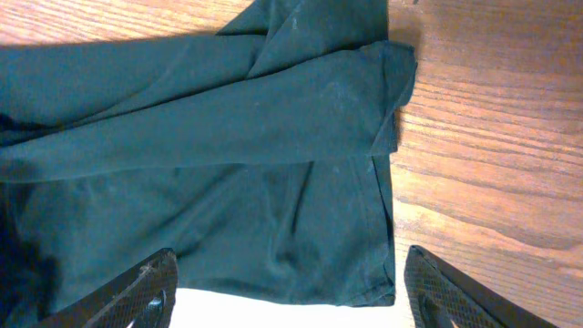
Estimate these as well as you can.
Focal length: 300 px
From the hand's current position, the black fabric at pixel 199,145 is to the left.
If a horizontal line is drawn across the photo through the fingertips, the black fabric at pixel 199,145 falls above it.
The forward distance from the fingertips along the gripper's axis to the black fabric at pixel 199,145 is 18 centimetres.
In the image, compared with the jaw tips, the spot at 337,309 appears lower.
